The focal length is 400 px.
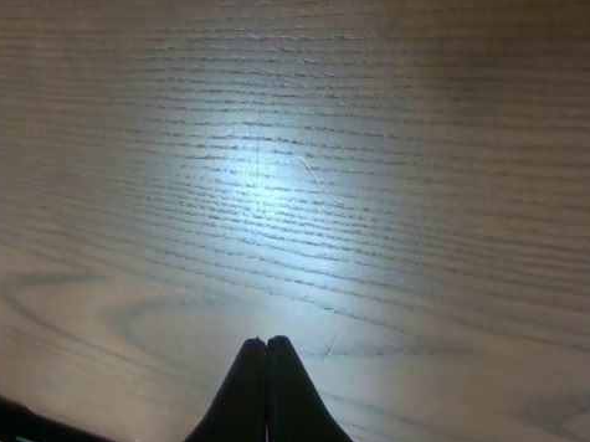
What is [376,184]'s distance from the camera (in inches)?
6.20

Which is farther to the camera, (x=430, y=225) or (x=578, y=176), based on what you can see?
(x=430, y=225)

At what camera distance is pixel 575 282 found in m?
0.159

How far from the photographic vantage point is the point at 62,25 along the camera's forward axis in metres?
0.154

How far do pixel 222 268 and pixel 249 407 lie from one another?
0.142 meters

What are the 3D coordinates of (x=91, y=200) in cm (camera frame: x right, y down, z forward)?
(-10.5, -1.1, 19.9)

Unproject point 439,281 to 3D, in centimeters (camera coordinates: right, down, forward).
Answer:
(6.0, 2.5, 17.3)

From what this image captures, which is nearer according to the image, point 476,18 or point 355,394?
point 476,18

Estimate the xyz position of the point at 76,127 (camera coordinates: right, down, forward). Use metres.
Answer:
(-0.101, -0.043, 0.178)

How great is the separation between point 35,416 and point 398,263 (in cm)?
38.6

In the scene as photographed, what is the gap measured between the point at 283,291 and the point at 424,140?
0.096 m

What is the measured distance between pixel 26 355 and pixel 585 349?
0.362 meters

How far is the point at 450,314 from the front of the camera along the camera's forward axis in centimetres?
18.1

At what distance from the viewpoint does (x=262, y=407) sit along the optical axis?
68 millimetres

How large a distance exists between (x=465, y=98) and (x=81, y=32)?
0.480ft

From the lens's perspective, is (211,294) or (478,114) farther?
(211,294)

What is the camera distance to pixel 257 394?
0.067 meters

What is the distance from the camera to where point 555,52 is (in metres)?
0.123

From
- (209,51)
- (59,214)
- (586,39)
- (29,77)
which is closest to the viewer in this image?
(586,39)

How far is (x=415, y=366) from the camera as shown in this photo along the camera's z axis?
202 millimetres

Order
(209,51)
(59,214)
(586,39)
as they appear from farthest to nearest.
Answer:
1. (59,214)
2. (209,51)
3. (586,39)

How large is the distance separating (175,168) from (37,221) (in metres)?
0.105

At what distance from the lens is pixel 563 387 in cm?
18.6
